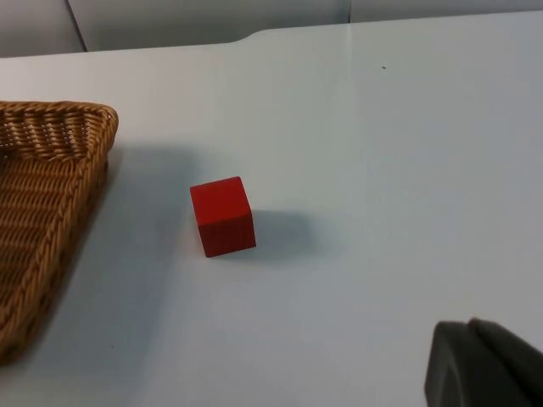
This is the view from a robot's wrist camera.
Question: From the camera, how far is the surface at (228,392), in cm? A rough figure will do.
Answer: 40 cm

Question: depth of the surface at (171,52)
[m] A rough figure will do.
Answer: 0.74 m

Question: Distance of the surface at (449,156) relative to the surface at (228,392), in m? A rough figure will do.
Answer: 0.34 m

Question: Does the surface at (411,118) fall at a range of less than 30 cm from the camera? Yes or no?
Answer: No

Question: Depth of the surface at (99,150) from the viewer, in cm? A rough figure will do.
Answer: 52 cm

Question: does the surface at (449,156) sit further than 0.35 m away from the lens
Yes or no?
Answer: Yes

